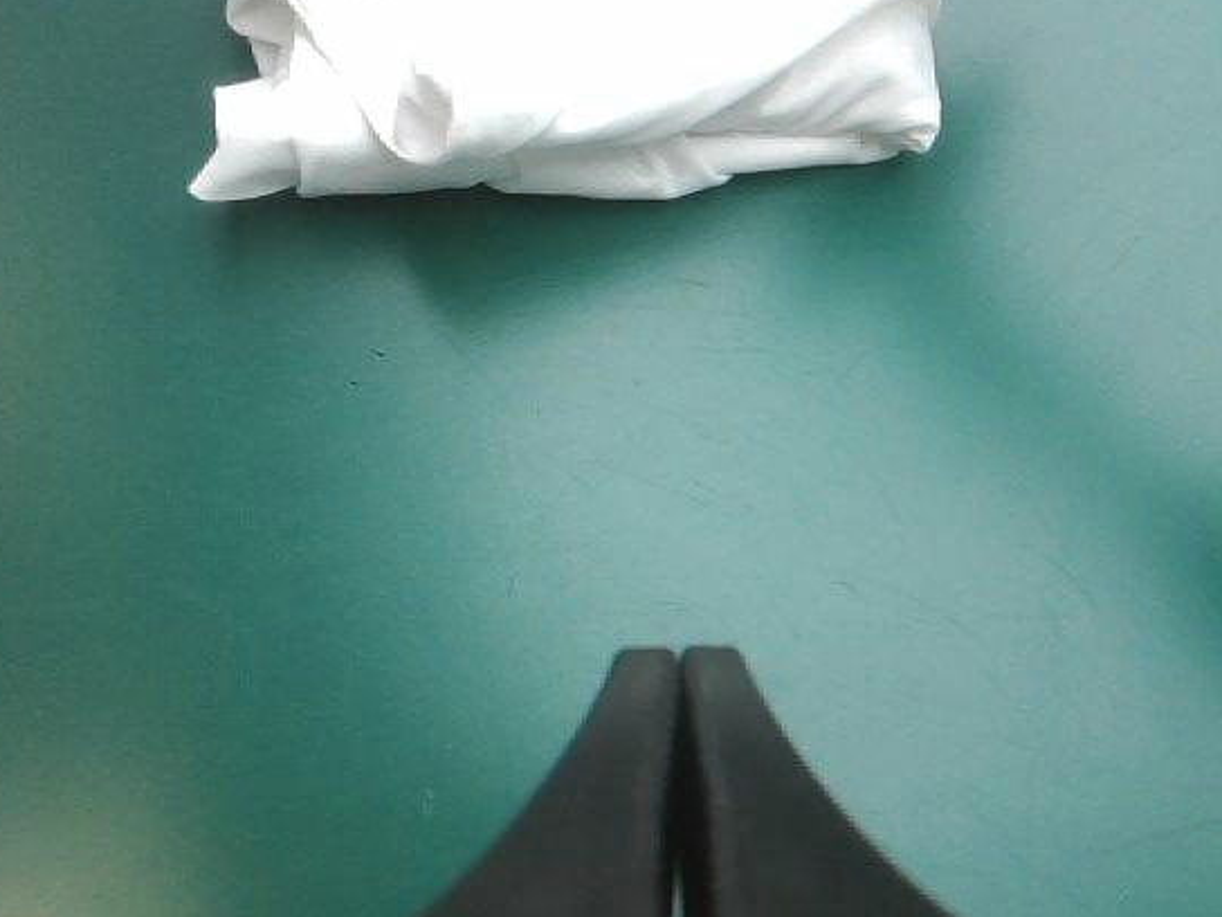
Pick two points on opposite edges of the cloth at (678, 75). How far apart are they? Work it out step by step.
True span ~ 24.1 cm
Edge pixels: (261, 75), (933, 75)
Span in the image = 933 - 261 = 672 px
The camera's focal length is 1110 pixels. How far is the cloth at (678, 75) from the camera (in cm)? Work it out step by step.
Distance from the camera = focal length * true span / span in the image = 1110 * 24.1 / 672 = 39.8 cm
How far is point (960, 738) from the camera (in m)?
0.352
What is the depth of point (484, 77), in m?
0.356
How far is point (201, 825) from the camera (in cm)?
32.1
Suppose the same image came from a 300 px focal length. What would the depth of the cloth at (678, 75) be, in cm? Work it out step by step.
Distance from the camera = focal length * true span / span in the image = 300 * 24.1 / 672 = 10.8 cm
